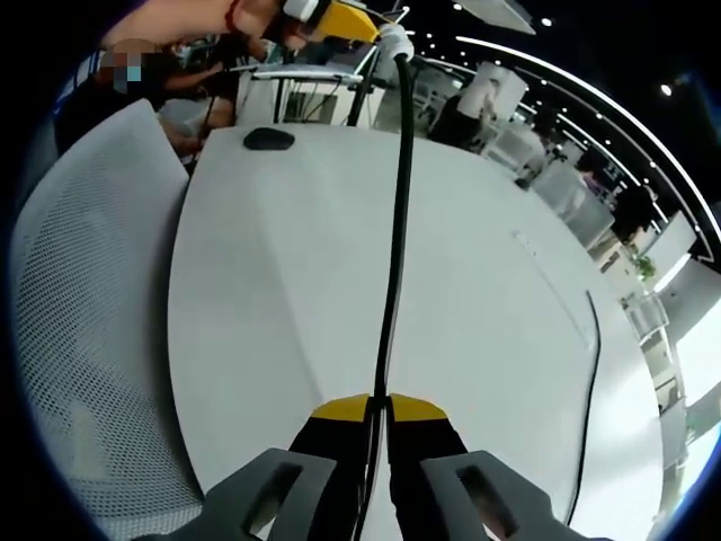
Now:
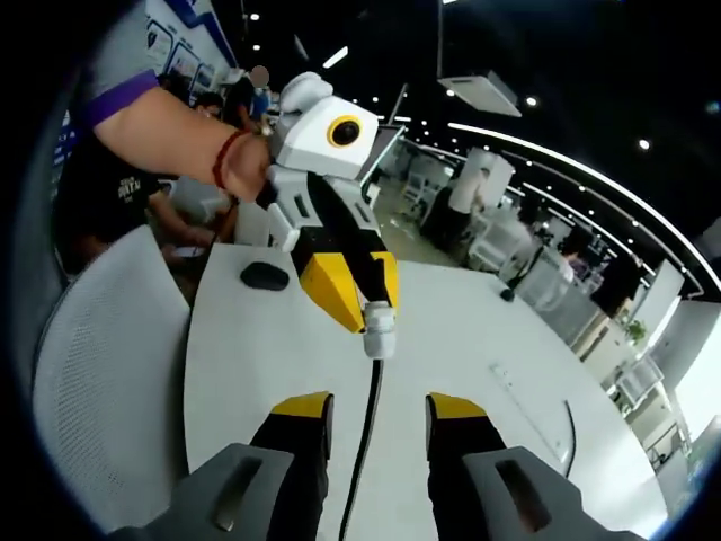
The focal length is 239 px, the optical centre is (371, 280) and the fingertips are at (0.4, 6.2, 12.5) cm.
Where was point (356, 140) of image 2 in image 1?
out of view
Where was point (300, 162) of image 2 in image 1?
out of view
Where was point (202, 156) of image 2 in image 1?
[212, 13]
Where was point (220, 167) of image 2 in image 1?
[233, 12]
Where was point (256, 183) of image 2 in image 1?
[269, 13]
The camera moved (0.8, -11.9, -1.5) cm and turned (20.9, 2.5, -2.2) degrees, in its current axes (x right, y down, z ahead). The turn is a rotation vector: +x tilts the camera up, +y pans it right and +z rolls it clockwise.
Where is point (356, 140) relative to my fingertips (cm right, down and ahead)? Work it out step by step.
Same point in image 1: out of view, so can't triangulate
Depth ≈ 16.2 cm
Right of the camera ≈ -1.1 cm
Down from the camera ≈ -10.9 cm
From the fingertips = (right, down, depth) - fingertips = (-1.1, -10.9, 16.2) - (0.4, 6.2, 12.5) = (-1.5, -17.1, 3.7) cm
If I closed now, would that point be between the fingertips? no
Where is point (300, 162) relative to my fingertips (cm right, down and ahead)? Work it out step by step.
Same point in image 1: out of view, so can't triangulate
Depth ≈ 15.9 cm
Right of the camera ≈ -5.3 cm
Down from the camera ≈ -8.9 cm
From the fingertips = (right, down, depth) - fingertips = (-5.3, -8.9, 15.9) - (0.4, 6.2, 12.5) = (-5.7, -15.1, 3.4) cm
If I closed now, would that point be between the fingertips? no
